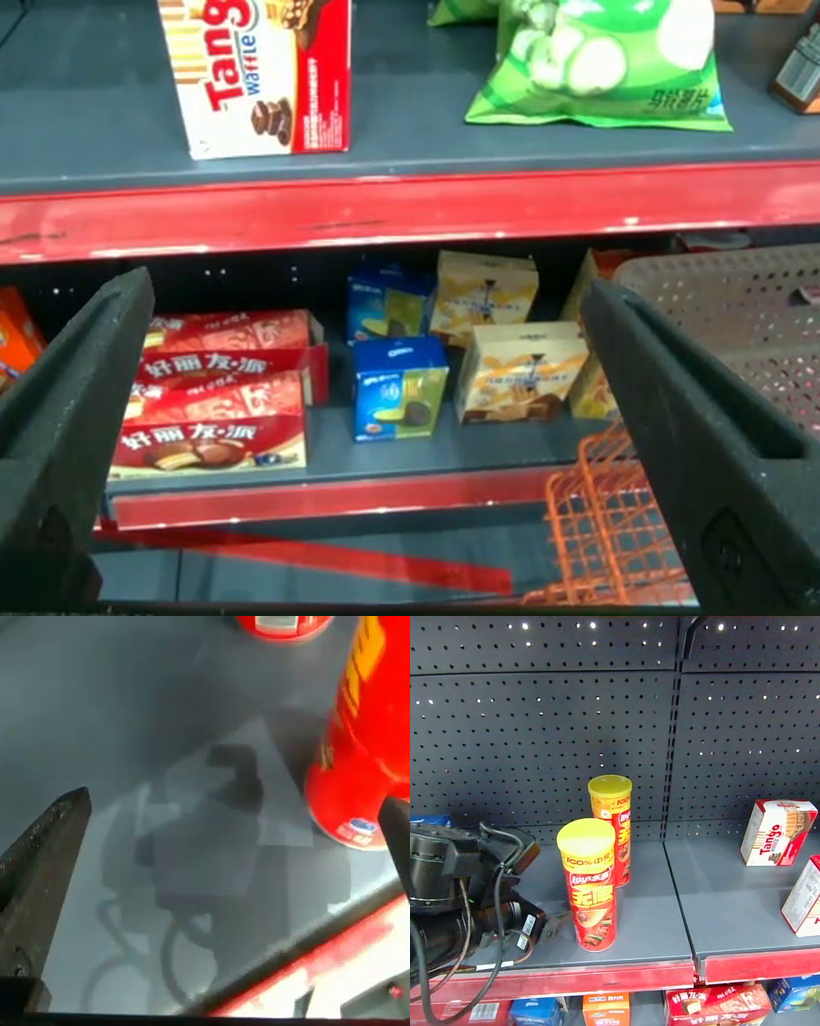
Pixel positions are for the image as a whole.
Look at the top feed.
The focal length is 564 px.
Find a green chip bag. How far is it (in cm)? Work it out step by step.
Location: (592, 58)
Edge pixels: (499, 58), (714, 66)
Apparent size = sqrt((714 - 499)**2 + (66 - 58)**2) = 215 px
Real size ~ 13.1 cm
Distance = focal length * real size / apparent size = 564 * 13.1 / 215 = 34.4 cm
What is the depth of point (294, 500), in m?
0.623
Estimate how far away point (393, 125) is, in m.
0.338
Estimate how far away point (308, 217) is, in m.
0.310
